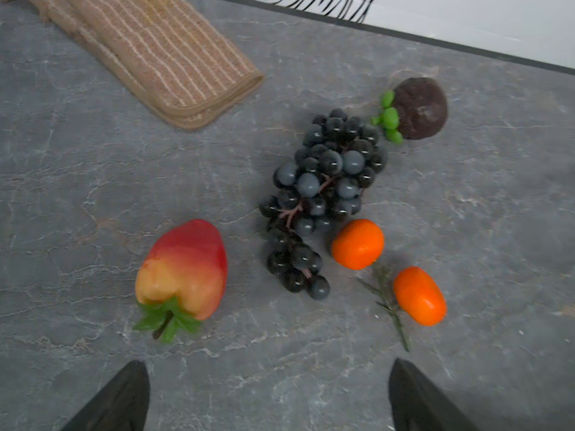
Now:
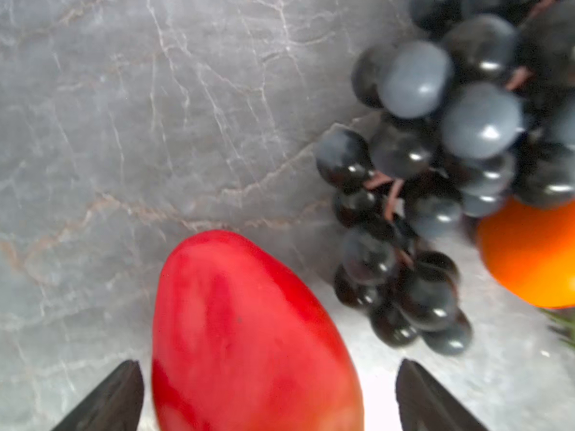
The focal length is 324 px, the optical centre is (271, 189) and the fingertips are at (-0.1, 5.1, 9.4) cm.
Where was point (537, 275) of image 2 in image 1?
[344, 248]
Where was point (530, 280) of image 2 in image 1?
[343, 252]
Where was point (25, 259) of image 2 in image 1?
[128, 242]
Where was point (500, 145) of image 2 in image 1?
[315, 191]
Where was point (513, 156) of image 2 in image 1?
[325, 201]
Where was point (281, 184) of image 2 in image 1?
[245, 222]
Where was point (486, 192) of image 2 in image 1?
[318, 213]
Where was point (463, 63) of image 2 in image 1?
[303, 169]
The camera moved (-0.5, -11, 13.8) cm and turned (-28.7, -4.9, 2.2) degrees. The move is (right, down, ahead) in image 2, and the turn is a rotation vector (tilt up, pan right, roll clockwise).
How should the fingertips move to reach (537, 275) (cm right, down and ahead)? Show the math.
In image 1: (344, 248)
Lens distortion: small
Without the rotation = (344, 248) rotated by (28.7, 4.9, -2.2) degrees = (377, 77)
Disparity in y = 77 − 275 = -198 px
Pixels from centre = 77 − 189 = -112 px
Depth = (focal length × move down − pixels from centre × move ahead) / disparity = (324 × (-11) − (-112) × 13.8) / (-198) = (-3564 − (-1545.6)) / (-198) = -2018.4 / (-198) = 10.2 cm
Right of the camera ≈ 8.4 cm
Down from the camera ≈ 2.5 cm
Offset = (right, down, depth) − fingertips = (8.4, 2.5, 10.2) − (-0.1, 5.1, 9.4) = (8.5, -2.6, 0.8) cm
Between the fingers? no
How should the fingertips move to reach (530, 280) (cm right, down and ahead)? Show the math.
In image 1: (343, 252)
Lens distortion: small
Without the rotation = (343, 252) rotated by (28.7, 4.9, -2.2) degrees = (375, 81)
Disparity in y = 81 − 280 = -199 px
Pixels from centre = 81 − 189 = -108 px
Depth = (focal length × move down − pixels from centre × move ahead) / disparity = (324 × (-11) − (-108) × 13.8) / (-199) = (-3564 − (-1490.4)) / (-199) = -2073.6 / (-199) = 10.4 cm
Right of the camera ≈ 8.3 cm
Down from the camera ≈ 2.7 cm
Offset = (right, down, depth) − fingertips = (8.3, 2.7, 10.4) − (-0.1, 5.1, 9.4) = (8.4, -2.4, 1.0) cm
Between the fingers? no
